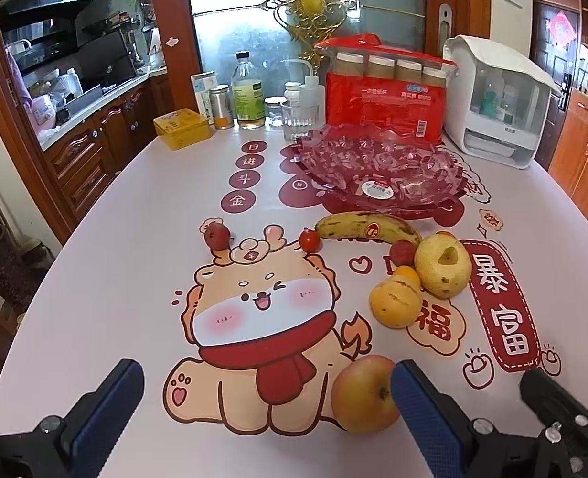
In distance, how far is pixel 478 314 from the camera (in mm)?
299

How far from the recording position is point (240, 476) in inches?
7.21

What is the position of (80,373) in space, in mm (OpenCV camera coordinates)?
(-241, 146, 243)

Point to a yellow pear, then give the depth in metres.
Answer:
[443, 264], 0.296 metres

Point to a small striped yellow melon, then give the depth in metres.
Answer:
[396, 304], 0.261 metres

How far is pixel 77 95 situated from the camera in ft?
3.876

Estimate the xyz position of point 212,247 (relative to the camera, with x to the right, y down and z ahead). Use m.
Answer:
(-0.104, 0.010, 0.368)

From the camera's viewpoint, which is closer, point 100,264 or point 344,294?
point 344,294

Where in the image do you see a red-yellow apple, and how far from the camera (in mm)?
[364, 395], 191 mm

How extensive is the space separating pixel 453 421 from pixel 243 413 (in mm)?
214

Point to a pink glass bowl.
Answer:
(380,166)

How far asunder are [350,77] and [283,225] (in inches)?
13.86

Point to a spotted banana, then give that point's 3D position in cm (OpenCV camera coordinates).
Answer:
[366,228], at (9.4, -1.5, 37.3)

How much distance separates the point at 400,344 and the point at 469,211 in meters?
0.304

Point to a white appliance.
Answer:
(500,99)

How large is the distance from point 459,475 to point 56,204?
1430mm

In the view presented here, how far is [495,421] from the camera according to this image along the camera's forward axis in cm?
20.4

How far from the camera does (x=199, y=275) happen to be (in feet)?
1.143

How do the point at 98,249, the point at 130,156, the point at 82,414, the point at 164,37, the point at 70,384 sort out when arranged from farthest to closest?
the point at 130,156
the point at 164,37
the point at 98,249
the point at 70,384
the point at 82,414

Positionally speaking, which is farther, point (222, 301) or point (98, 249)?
point (98, 249)

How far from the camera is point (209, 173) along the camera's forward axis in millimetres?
533

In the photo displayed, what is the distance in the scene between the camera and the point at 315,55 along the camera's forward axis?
2.178ft

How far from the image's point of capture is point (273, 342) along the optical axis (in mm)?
281
